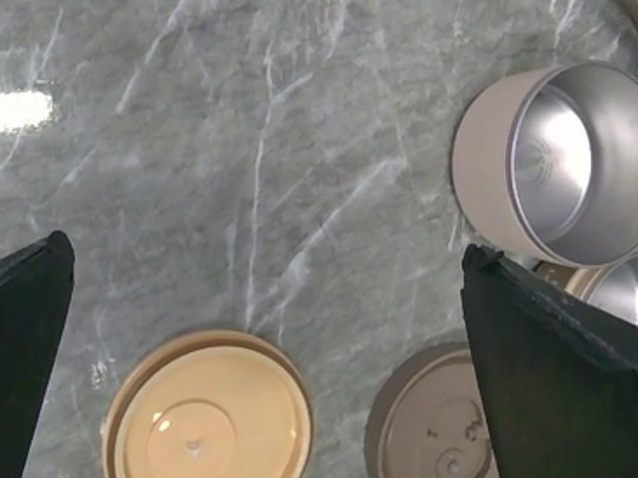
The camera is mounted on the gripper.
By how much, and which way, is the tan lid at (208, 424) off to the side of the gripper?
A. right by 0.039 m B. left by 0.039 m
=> B. left by 0.039 m
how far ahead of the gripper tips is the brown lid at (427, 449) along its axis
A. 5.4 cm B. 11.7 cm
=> A. 5.4 cm
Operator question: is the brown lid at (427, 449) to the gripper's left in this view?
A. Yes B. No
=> B. No
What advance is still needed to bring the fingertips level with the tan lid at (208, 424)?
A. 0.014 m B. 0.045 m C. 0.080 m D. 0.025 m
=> B. 0.045 m
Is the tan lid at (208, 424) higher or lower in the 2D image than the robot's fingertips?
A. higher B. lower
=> B. lower
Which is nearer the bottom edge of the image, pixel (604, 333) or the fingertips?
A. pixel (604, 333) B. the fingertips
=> A. pixel (604, 333)
